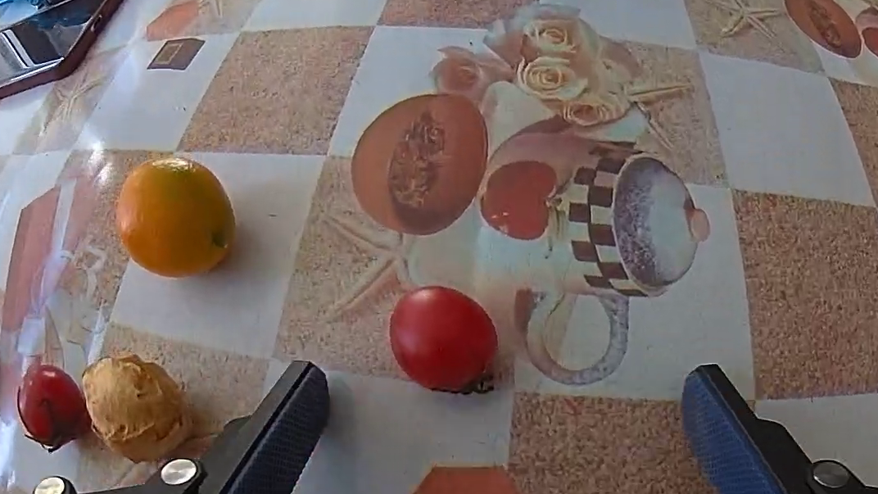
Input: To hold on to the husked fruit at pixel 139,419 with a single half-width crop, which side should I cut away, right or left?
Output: right
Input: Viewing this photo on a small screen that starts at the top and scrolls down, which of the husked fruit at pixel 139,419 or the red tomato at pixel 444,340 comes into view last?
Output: the husked fruit
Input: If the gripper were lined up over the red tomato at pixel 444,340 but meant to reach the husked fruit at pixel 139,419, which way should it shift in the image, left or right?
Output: left
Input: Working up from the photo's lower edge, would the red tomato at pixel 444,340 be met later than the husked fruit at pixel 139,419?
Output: yes
